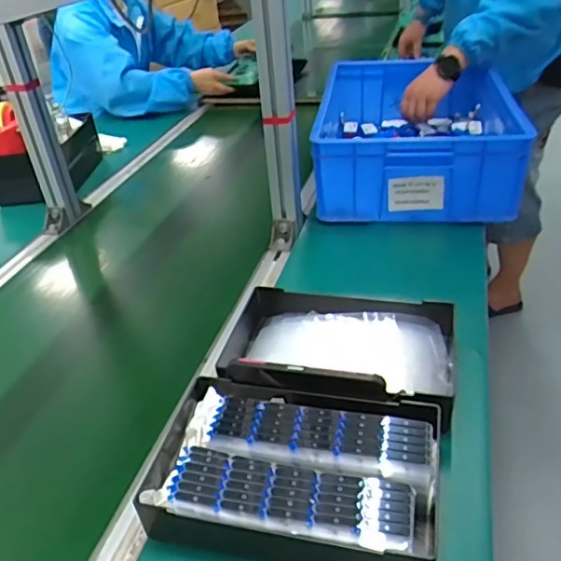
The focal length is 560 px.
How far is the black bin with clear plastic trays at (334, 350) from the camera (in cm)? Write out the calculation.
Opposite edges: (227, 338), (453, 390)
True size ≈ 26.8 cm
Size in pixels = √((453 - 227)² + (390 - 338)²) = 232 px
Depth = focal length × true size / size in pixels = 560 × 26.8 / 232 = 64.7 cm
